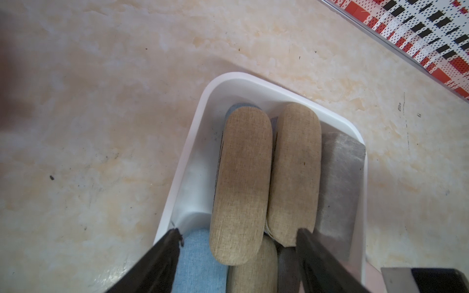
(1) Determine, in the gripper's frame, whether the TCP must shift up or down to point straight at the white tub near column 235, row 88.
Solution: Up.
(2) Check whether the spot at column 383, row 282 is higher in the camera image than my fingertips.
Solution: No.
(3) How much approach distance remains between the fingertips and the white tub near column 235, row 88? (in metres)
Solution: 0.154 m.
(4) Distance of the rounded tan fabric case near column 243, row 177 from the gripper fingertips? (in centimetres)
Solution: 8.0 cm.
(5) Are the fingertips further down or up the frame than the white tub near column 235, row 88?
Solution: Down.
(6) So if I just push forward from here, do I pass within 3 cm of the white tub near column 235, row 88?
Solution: No.
